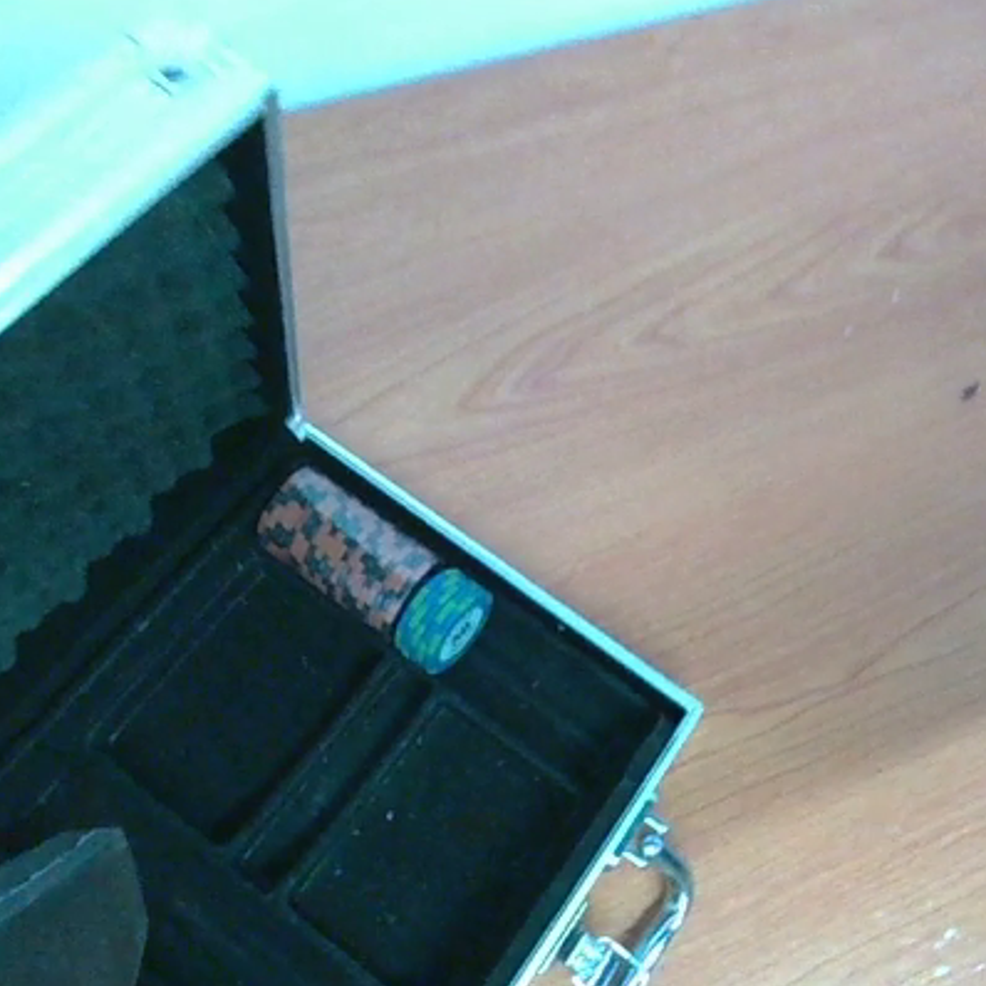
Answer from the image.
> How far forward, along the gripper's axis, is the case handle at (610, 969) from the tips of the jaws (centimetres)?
18.6 cm.
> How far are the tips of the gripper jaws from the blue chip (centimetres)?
28.3 cm.
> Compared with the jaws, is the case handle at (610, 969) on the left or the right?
Right.
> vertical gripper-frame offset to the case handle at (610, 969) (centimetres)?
22.3 cm down.
